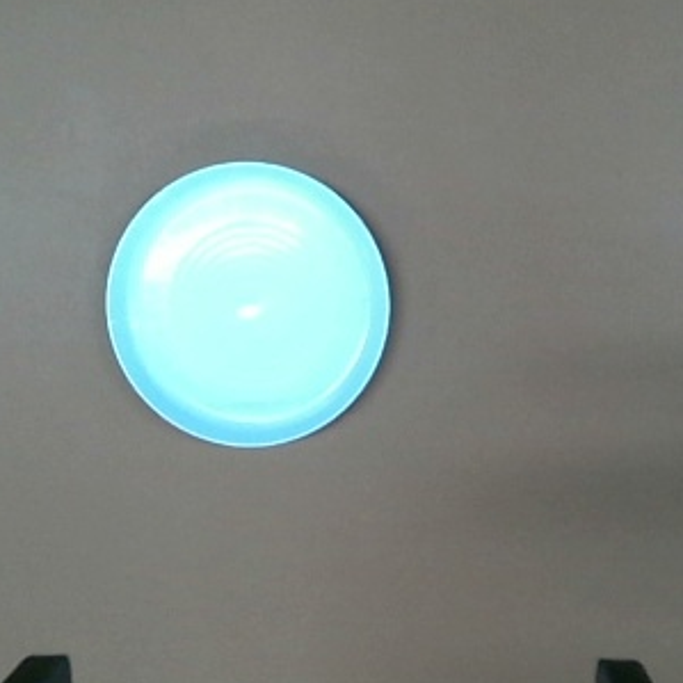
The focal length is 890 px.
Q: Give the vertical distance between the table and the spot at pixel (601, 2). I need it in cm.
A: roughly 0.0 centimetres
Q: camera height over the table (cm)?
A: roughly 59.5 centimetres
